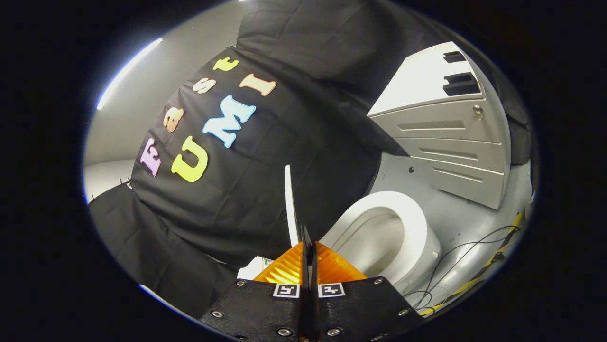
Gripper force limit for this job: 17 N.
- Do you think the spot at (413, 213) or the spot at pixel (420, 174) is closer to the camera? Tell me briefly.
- That would be the spot at (413, 213).
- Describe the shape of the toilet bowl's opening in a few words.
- A rounded oval
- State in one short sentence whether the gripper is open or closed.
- The gripper looks closed.
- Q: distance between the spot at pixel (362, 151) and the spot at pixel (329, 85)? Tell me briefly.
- Roughly 60.9 centimeters in a straight line.
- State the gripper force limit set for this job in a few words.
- 17 N
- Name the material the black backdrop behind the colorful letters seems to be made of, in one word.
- Fabric
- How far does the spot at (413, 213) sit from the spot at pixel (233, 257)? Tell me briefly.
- It's about 118.2 centimeters.
